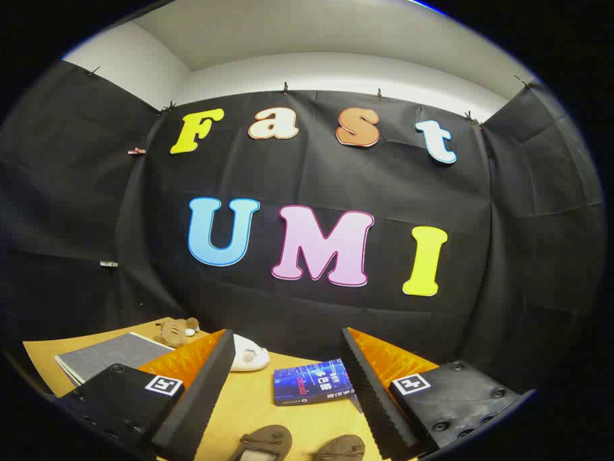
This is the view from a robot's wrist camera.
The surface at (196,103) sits 109.0 centimetres from the camera.
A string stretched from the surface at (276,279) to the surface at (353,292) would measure 30.6 centimetres.
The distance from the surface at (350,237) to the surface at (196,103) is 136.2 centimetres.
